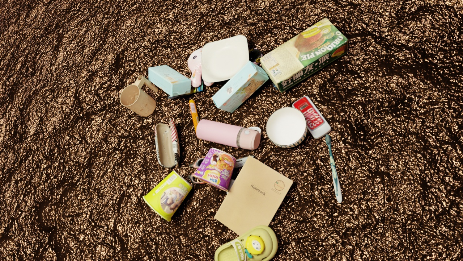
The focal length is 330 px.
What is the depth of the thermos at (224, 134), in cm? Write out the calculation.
Edge pixels: (196, 127), (260, 141)
Real span across the line of sight ≈ 20.1 cm
Span in the image = √((260 − 196)² + (141 − 127)²) = 66 px
Distance from the camera = focal length × real span ÷ span in the image = 330 × 20.1 ÷ 66 = 100.5 cm
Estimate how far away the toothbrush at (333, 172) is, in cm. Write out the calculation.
Edge pixels: (327, 134), (339, 202)
Real span across the line of sight ≈ 18.6 cm
Span in the image = √((339 − 327)² + (202 − 134)²) = 69 px
Distance from the camera = focal length × real span ÷ span in the image = 330 × 18.6 ÷ 69 = 89.0 cm
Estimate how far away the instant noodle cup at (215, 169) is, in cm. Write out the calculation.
Edge pixels: (190, 176), (228, 186)
Real span across the line of sight ≈ 11.4 cm
Span in the image = √((228 − 190)² + (186 − 176)²) = 39 px
Distance from the camera = focal length × real span ÷ span in the image = 330 × 11.4 ÷ 39 = 96.5 cm
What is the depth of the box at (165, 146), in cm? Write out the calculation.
Edge pixels: (170, 119), (175, 165)
Real span across the line of sight ≈ 15.5 cm
Span in the image = √((175 − 170)² + (165 − 119)²) = 46 px
Distance from the camera = focal length × real span ÷ span in the image = 330 × 15.5 ÷ 46 = 111.2 cm
